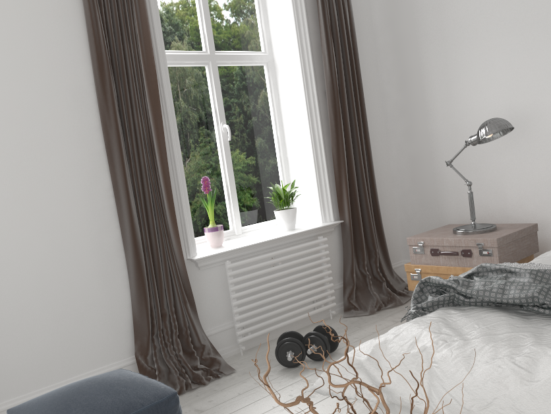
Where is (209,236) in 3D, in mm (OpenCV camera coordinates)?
(-430, 191, 3825)

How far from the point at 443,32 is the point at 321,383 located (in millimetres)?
3028

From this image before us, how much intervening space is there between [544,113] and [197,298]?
2524mm

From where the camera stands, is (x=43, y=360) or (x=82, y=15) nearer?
(x=43, y=360)

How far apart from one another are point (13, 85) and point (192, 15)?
152 cm

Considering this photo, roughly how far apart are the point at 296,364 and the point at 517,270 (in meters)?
1.45

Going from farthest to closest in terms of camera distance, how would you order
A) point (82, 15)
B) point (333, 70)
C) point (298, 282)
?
point (333, 70), point (298, 282), point (82, 15)

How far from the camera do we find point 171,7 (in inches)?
155

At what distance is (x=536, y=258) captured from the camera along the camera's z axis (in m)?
3.00

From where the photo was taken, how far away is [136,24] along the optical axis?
333cm

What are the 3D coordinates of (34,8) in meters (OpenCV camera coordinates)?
(-1.24, -1.02, 3.01)

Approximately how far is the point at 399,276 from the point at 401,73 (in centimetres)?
160

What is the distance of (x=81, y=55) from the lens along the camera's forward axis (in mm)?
3163

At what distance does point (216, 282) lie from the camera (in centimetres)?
368

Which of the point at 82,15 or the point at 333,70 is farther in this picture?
the point at 333,70

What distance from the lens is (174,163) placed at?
350cm

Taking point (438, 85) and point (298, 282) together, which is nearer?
point (298, 282)

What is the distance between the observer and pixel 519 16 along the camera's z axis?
12.6ft

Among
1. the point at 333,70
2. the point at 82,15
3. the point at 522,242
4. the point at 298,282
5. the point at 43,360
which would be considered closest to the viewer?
the point at 43,360

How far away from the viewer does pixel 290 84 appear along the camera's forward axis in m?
4.36

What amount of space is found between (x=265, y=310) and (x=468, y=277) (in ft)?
5.26

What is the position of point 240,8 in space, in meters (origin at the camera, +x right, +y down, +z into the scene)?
(-0.26, -1.46, 4.33)

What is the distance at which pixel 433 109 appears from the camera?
444cm
